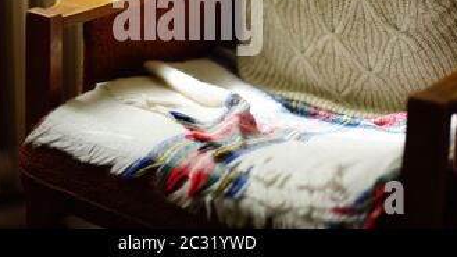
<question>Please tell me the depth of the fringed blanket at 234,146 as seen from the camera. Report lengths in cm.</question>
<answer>Approx. 199.4 centimetres.</answer>
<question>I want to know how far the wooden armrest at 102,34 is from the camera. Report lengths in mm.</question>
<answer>Approx. 2215 millimetres.</answer>
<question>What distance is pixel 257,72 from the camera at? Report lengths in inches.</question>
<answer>Approx. 92.8 inches.</answer>
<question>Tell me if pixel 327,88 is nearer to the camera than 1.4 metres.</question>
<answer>No.</answer>
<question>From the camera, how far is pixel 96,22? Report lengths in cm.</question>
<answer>Approx. 220.2 centimetres.</answer>
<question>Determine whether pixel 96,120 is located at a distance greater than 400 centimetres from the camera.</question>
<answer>No.</answer>
